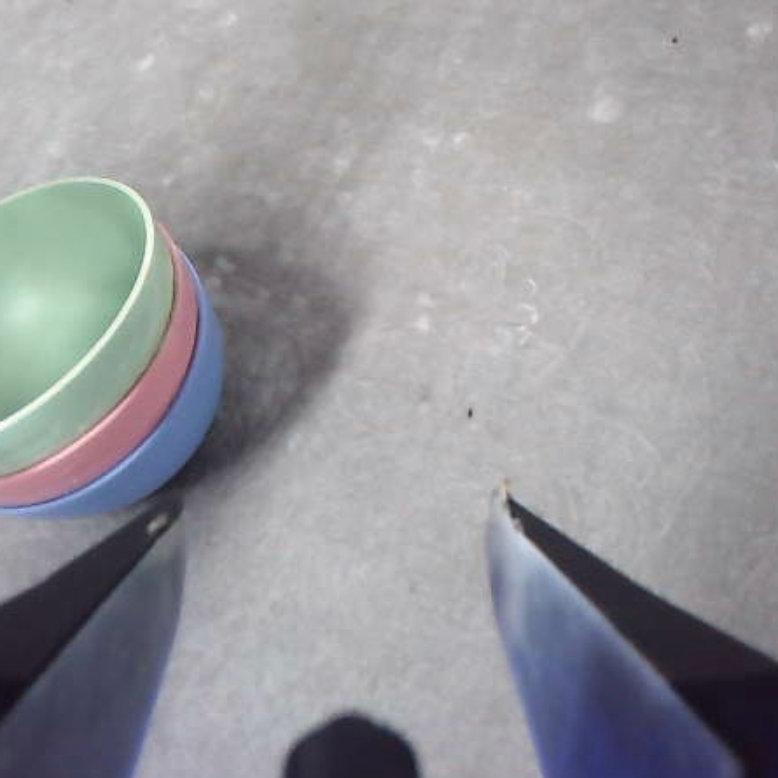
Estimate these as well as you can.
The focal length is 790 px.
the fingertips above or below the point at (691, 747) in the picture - Above.
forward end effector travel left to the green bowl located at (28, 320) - 27.2 cm.
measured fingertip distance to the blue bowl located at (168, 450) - 22.0 cm.
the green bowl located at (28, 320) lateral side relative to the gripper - Left.
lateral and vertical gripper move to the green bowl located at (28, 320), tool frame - Left: 15.9 cm and down: 5.5 cm.
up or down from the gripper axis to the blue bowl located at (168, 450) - Down.
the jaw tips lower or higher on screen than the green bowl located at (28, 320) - Lower.
